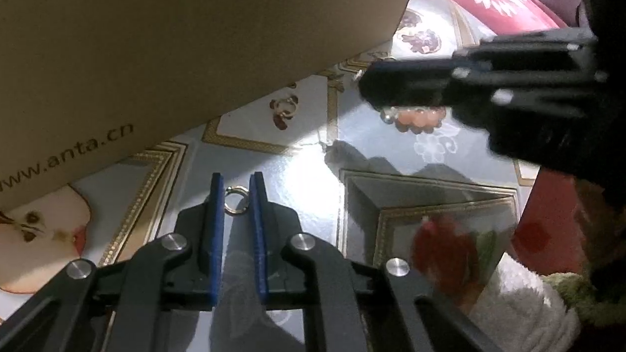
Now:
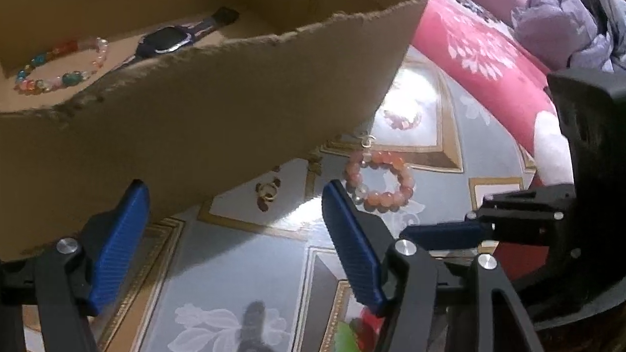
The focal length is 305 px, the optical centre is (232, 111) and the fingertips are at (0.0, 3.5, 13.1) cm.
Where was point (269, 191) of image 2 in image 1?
[286, 108]
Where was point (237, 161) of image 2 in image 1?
[248, 61]
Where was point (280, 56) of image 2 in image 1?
out of view
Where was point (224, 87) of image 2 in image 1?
out of view
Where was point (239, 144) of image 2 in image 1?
[250, 34]
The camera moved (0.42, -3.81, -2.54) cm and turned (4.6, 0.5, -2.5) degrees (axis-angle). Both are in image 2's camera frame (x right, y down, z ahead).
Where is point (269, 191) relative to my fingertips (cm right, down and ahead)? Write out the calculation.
In image 1: (286, 108)
Lens distortion: small
With the camera's turn undone = (286, 108) rotated by (-4.6, -0.5, 2.5) degrees = (283, 135)
Disparity in y = 135 - 191 = -56 px
Pixels from centre = 135 - 111 = 24 px
Depth = (focal length × move down - pixels from centre × move ahead) / disparity = (305 × (-3.81) - 24 × (-2.54)) / (-56) = (-1162.05 - (-60.96)) / (-56) = -1101.09 / (-56) = 19.7 cm
Right of the camera ≈ 2.4 cm
Down from the camera ≈ 5.3 cm
From the fingertips = (right, down, depth) - fingertips = (2.4, 5.3, 19.7) - (0.0, 3.5, 13.1) = (2.4, 1.8, 6.6) cm
Between the fingers? no
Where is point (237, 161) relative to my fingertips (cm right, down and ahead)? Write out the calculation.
In image 1: (248, 61)
Lens distortion: small
With the camera's turn undone = (248, 61) rotated by (-4.6, -0.5, 2.5) degrees = (247, 87)
Disparity in y = 87 - 161 = -74 px
Pixels from centre = 87 - 111 = -24 px
Depth = (focal length × move down - pixels from centre × move ahead) / disparity = (305 × (-3.81) - (-24) × (-2.54)) / (-74) = (-1162.05 - 60.96) / (-74) = -1223.01 / (-74) = 16.5 cm
Right of the camera = (x - centre x) × depth / focal length = (237 - 232) × 16.5 / 305 = 0.3 cm
Down from the camera = (y - centre y) × depth / focal length = (161 - 111) × 16.5 / 305 = 2.7 cm
From the fingertips = (right, down, depth) - fingertips = (0.3, 2.7, 16.5) - (0.0, 3.5, 13.1) = (0.3, -0.8, 3.4) cm
Between the fingers? no
